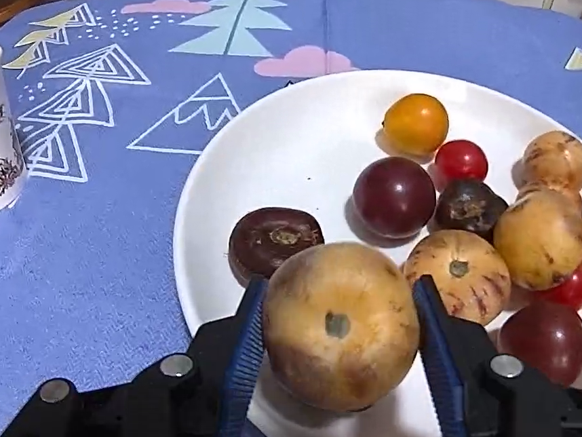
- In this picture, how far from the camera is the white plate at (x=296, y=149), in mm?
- The depth is 239 mm.
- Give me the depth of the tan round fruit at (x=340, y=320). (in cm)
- Roughly 9.7 cm.
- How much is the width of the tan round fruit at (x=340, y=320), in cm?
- I'd estimate 4.0 cm.
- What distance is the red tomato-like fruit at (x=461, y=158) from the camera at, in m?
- Around 0.225 m.
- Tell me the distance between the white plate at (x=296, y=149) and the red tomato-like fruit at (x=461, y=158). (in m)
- Looks like 0.094 m.
